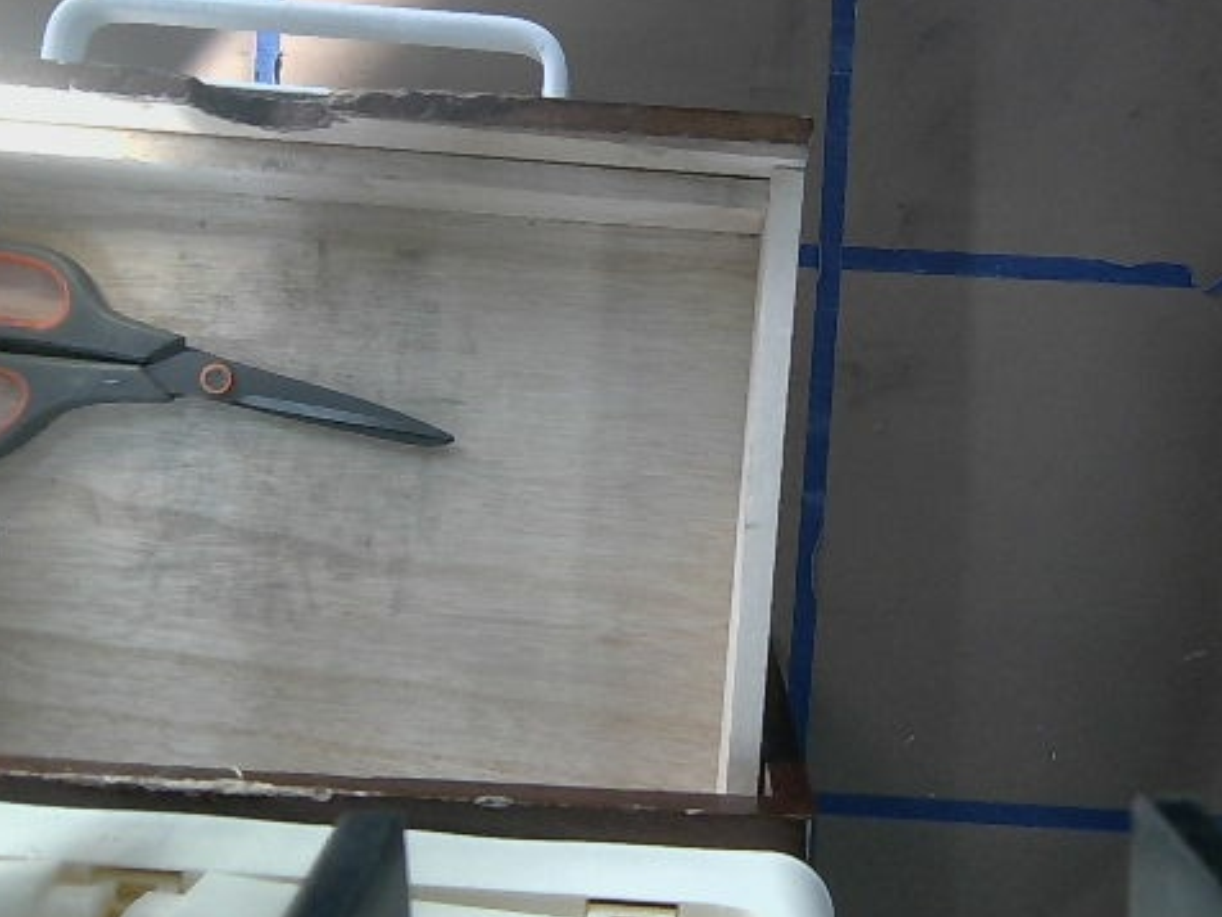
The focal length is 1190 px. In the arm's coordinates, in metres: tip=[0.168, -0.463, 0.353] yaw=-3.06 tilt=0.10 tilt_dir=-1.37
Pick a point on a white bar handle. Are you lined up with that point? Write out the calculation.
White bar handle: at (88, 8)
Spot straight below the gripper: (727, 581)
Gap right in the image ≈ -0.194 m
Gap up in the image ≈ 0.180 m
Image right, in the arm's axes = (cos(yaw), sin(yaw)) = (cos(-3.06), sin(-3.06)) = (-0.997, -0.082)
Image up, in the arm's axes = (-sin(yaw), cos(yaw)) = (0.082, -0.997)
Move = gap right · image right + gap up · image up = -0.194 · (-0.997, -0.082) + 0.180 · (0.082, -0.997) = (0.208, -0.164) m
New position = tip + move = (0.168, -0.463) + (0.208, -0.164) = (0.376, -0.627) m
Length of the move = √(0.208² + (-0.164)²) = 0.265 m
Lined up (within 0.02 m)? 0.265 ≥ 0.02, so no
